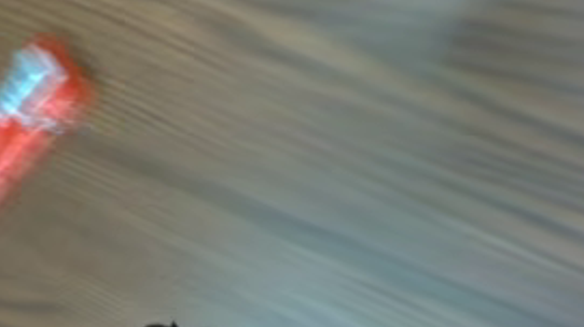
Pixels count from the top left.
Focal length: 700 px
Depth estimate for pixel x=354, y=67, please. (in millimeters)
249mm
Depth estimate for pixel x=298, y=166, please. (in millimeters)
267mm
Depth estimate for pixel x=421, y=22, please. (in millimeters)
238mm
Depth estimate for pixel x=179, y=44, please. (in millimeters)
267mm
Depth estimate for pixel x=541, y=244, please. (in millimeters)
248mm
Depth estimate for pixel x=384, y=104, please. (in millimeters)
250mm
